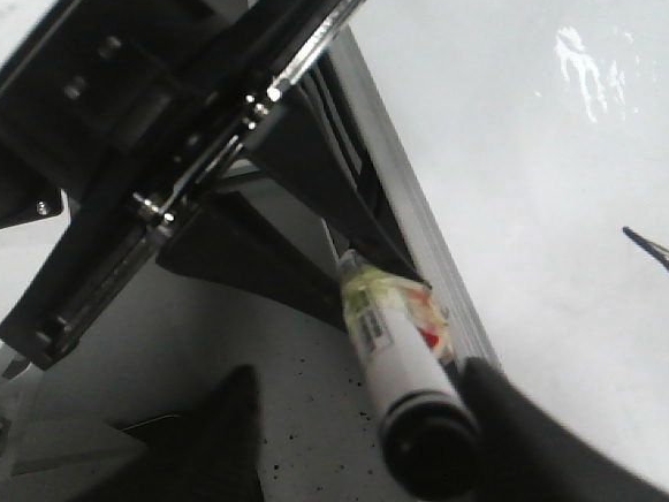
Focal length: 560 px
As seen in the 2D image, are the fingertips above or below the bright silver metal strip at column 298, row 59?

below

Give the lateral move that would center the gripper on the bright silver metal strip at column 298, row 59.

left by 0.017 meters

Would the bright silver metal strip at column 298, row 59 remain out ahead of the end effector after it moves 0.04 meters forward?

yep

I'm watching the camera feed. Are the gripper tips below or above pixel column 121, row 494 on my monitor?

above

